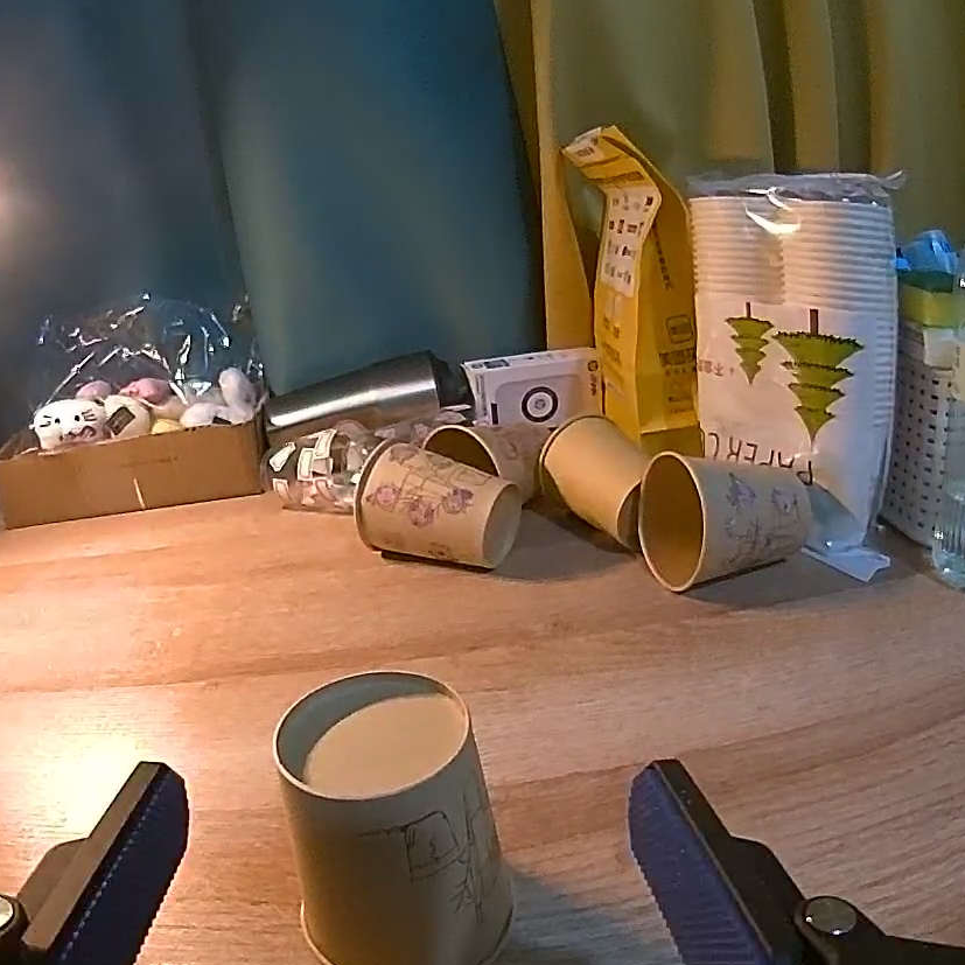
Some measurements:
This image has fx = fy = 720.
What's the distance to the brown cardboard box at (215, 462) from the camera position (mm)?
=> The distance from the camera to the brown cardboard box at (215, 462) is 584 mm.
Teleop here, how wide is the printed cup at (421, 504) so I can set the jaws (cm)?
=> The printed cup at (421, 504) is approximately 6.0 cm in width.
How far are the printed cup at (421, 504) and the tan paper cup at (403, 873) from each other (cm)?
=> From the printed cup at (421, 504) to the tan paper cup at (403, 873) it is 27.0 cm.
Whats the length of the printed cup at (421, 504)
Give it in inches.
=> The true length of the printed cup at (421, 504), not its pixel size, is 3.9 in.
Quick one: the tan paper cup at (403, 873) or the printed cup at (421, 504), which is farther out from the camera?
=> Between the printed cup at (421, 504) and the tan paper cup at (403, 873), the greater distance from the camera belongs to the printed cup.
